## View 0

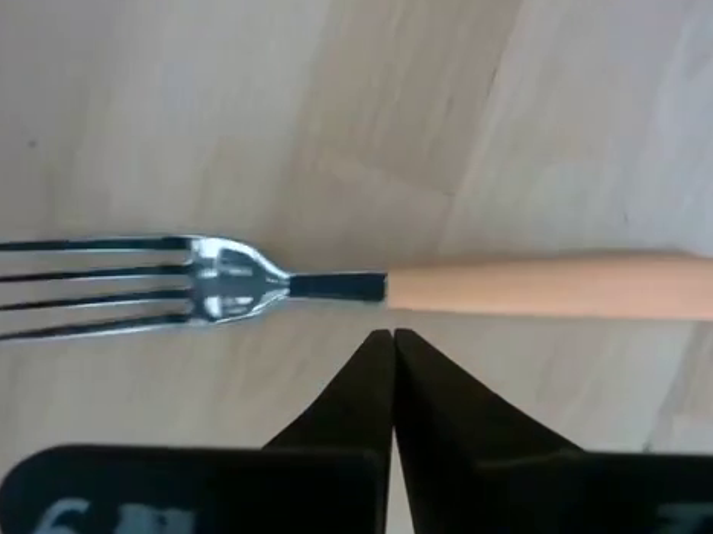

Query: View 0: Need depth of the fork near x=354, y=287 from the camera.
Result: The camera is 5.0 in from the fork near x=354, y=287.
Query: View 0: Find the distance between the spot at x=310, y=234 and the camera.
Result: 5.1 in, roughly.
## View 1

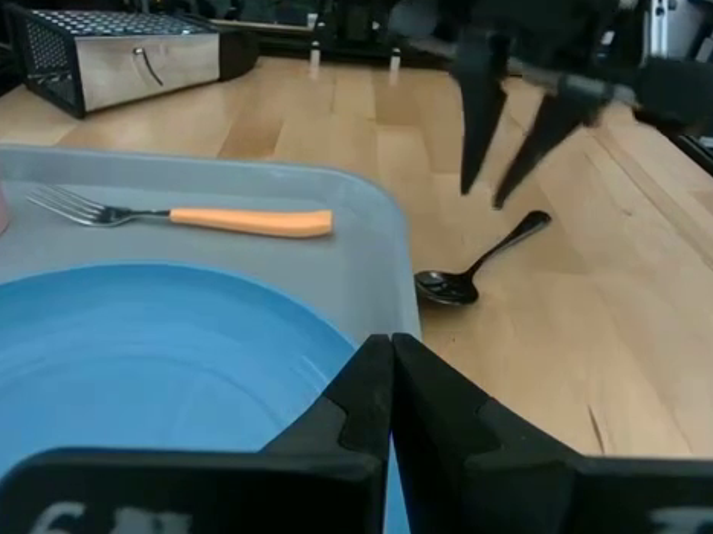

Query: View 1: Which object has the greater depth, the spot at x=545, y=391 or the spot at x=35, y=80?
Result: The spot at x=35, y=80, I'd say.
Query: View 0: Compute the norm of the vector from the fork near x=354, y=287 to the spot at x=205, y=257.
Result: ~1.5 in
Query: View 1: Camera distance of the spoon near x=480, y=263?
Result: 13.1 in or so.
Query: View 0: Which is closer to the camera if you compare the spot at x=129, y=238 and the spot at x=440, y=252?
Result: The spot at x=129, y=238, it seems.
